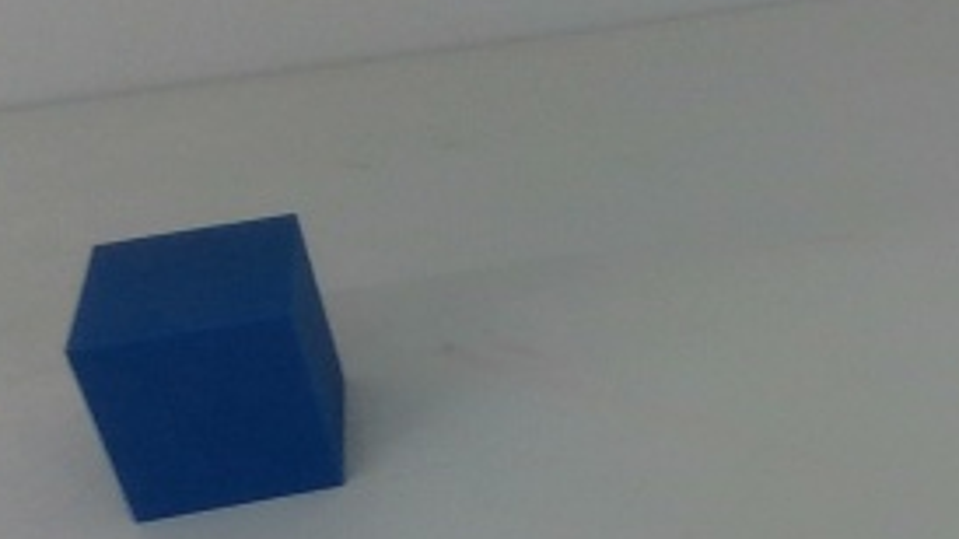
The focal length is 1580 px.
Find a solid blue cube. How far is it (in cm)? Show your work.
Location: (201, 351)
Edges: (179, 231), (230, 502)
Size in pixels = √((230 - 179)² + (502 - 231)²) = 276 px
True size ≈ 6.9 cm
Depth = focal length · true size / size in pixels = 1580 · 6.9 / 276 = 39.5 cm
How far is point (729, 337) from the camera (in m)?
0.429
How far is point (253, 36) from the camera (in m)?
0.612
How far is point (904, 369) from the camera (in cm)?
41.0
